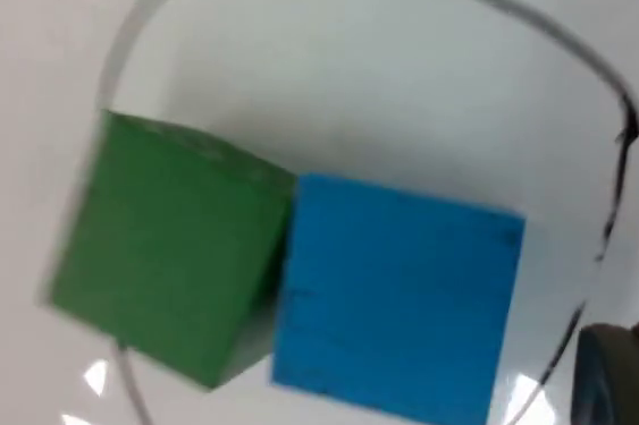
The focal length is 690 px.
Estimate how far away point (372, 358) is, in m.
0.152
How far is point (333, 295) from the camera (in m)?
0.153
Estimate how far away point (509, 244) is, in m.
0.147
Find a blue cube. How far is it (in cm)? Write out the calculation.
Location: (397, 297)
Opposite edges: (284, 282), (505, 327)
Size in the image = sqrt((505 - 284)^2 + (327 - 282)^2) = 226 px
Physical size ≈ 4.9 cm
Distance from the camera = focal length * physical size / size in the image = 690 * 4.9 / 226 = 15.0 cm
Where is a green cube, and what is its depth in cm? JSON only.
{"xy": [171, 248], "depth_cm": 16.1}
